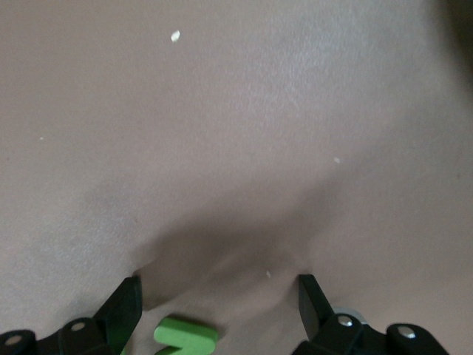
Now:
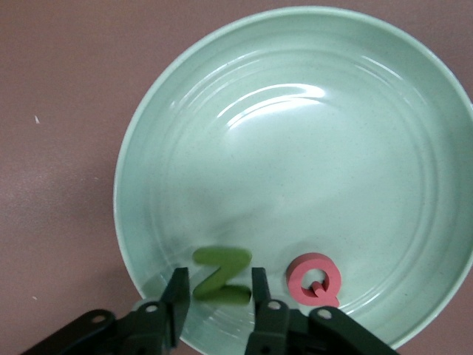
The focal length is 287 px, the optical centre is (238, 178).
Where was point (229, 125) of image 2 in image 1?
out of view
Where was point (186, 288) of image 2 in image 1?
on the gripper
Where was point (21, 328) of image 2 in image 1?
[330, 206]
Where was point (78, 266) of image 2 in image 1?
[391, 104]
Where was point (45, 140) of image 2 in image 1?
out of view
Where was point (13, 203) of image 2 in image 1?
[301, 38]
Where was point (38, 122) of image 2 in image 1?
out of view
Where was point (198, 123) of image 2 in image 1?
out of view
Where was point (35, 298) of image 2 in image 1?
[342, 161]
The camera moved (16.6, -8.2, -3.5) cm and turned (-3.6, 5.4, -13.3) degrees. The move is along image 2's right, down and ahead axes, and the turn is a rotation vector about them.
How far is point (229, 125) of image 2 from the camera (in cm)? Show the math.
Match in image 1: out of view, so can't triangulate
Depth ≈ 16.3 cm
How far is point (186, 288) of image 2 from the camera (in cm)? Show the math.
Match in image 1: it moves with the camera, so can't triangulate
Depth ≈ 15.0 cm
